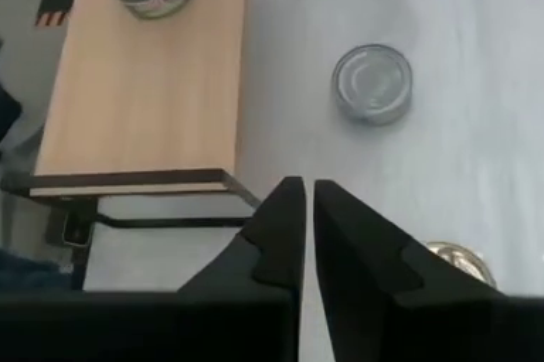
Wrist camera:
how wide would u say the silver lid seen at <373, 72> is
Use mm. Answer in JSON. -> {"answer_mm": 82}
